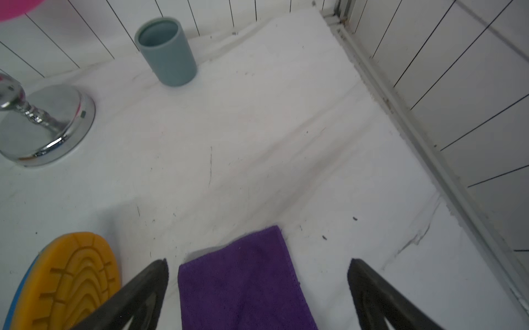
Compute the x-y correction (end-effector frame, no approach) needed to point the gripper at the grey cup located at (166,51). I need it in centimeters. Format: JSON Use signs: + is left and up.
Answer: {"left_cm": 14.4, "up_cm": 10.7}
Work out whether, in its camera frame, the gripper shifts up or down to point straight at the purple cloth located at (243,285). Format: JSON
Answer: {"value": "down"}
From the tips of the fingers, how far forward along the approach axis is the grey cup located at (166,51)? I need it in centimeters. Format: JSON
Answer: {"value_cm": 26.3}
Is the purple cloth located at (243,285) positioned to the left or right of the gripper in this frame? Format: JSON
Answer: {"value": "left"}
I'd like the distance from the camera to the purple cloth located at (243,285). I need it in centimeters. Format: JSON
Answer: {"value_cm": 19.7}
